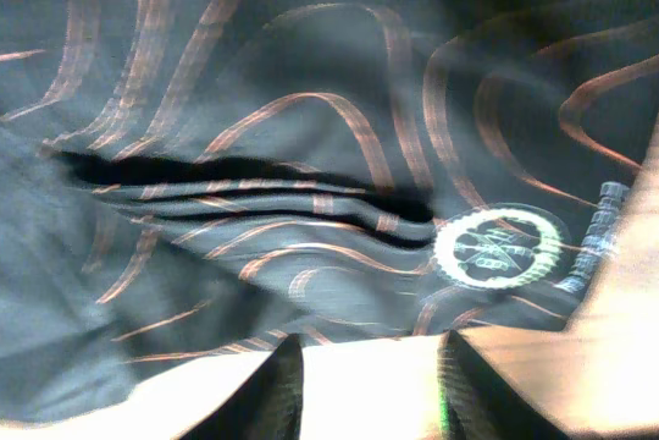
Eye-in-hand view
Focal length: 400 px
Q1. Give the lateral move that would center the gripper on the navy garment at (338,172). Answer in mm.
A1. 11 mm to the left.

Q2. How far must the jaws travel forward to reach the level of the navy garment at (338,172)?
a: 33 mm
b: 57 mm
A2. b

